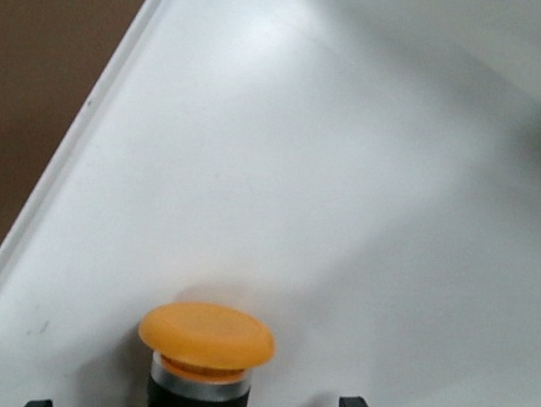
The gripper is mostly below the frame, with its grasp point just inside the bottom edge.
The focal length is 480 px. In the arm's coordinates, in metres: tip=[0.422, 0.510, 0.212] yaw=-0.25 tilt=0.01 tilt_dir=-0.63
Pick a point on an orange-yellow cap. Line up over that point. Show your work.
Orange-yellow cap: at (205, 335)
Spot straight below the gripper: (196, 406)
Error right in the image ≈ 0.004 m
Error up in the image ≈ 0.033 m
Image right, in the arm's axes = (cos(yaw), sin(yaw)) = (cos(-0.25), sin(-0.25)) = (0.969, -0.247)
Image up, in the arm's axes = (-sin(yaw), cos(yaw)) = (0.247, 0.969)
Move = error right × image right + error up × image up = 0.004 × (0.969, -0.247) + 0.033 × (0.247, 0.969) = (0.012, 0.031) m
New position = tip + move = (0.422, 0.510) + (0.012, 0.031) = (0.434, 0.541) m
Distance to move = √(0.012² + 0.031²) = 0.033 m
Lined up before moving (within 0.02 m)? 0.033 ≥ 0.02, so no
